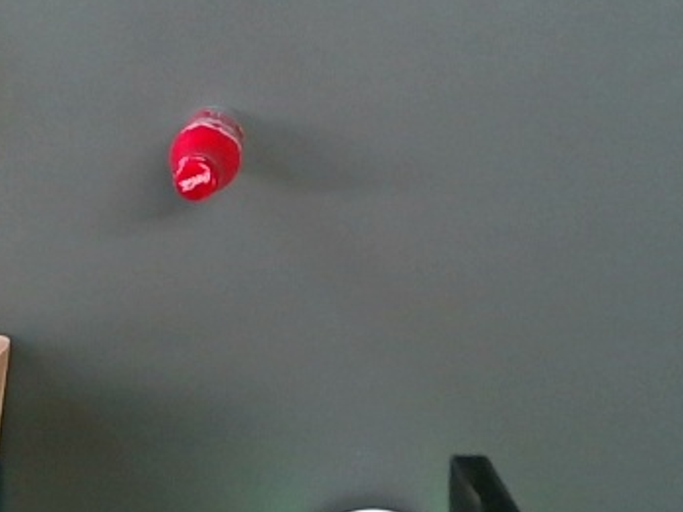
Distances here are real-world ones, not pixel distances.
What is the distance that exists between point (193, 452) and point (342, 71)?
0.368m

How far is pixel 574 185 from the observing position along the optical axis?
2.168 feet

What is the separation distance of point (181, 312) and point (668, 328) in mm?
434

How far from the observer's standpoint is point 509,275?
679 millimetres

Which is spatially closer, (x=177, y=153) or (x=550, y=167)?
(x=177, y=153)

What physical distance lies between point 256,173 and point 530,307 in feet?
0.885

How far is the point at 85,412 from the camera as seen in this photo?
67.5 centimetres

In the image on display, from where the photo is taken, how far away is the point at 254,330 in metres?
0.669

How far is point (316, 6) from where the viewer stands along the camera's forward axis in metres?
0.594

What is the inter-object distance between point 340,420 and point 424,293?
0.142m

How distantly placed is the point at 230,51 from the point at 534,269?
1.055 ft

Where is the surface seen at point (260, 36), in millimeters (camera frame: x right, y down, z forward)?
(-66, -177, 597)

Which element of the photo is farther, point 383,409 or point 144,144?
point 383,409

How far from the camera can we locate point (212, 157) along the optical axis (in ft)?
1.667

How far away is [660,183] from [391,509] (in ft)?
1.250

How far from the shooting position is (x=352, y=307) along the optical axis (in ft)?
2.206

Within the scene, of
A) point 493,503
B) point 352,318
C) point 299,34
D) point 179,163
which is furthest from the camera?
point 352,318

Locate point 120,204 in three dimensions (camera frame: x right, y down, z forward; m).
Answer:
(-0.187, -0.043, 0.624)

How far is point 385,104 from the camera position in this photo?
2.046 ft

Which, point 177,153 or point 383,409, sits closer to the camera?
point 177,153

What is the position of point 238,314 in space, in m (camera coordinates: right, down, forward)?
(-0.091, 0.051, 0.664)

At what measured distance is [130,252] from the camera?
63.7 cm

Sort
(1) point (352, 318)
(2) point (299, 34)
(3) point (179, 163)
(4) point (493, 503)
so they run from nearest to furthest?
1. (4) point (493, 503)
2. (3) point (179, 163)
3. (2) point (299, 34)
4. (1) point (352, 318)
